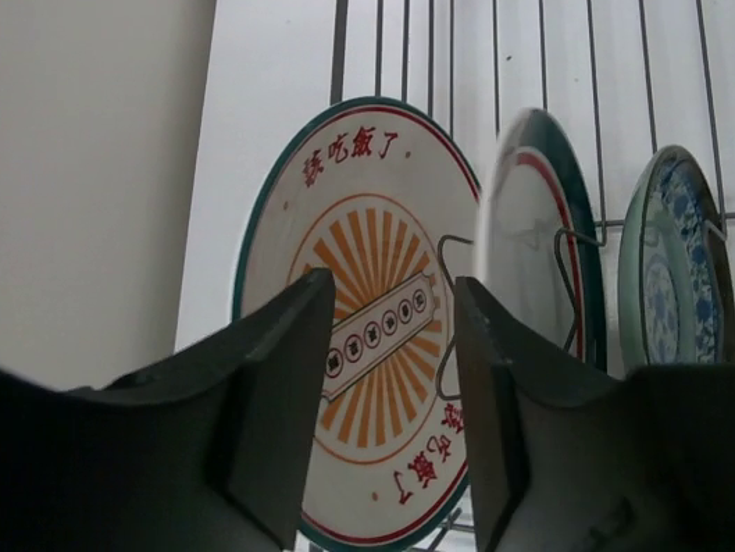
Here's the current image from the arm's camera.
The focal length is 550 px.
How far does the arm still need to advance before the fingertips are even with the teal-green patterned plate @ (673, 267)? I need it in cm. Just the number.
6.8

How far ahead, along the approach direction, is the orange sunburst plate @ (366, 287) from the gripper fingers? I need it in cm. Just the number.
5.6

How should I move, left or right, to get my gripper in line with the teal-green patterned plate @ (673, 267)?
right

In which direction and by how much should the end effector translate sideways to align with the orange sunburst plate @ (366, 287)? I need it in cm.
1.6 left

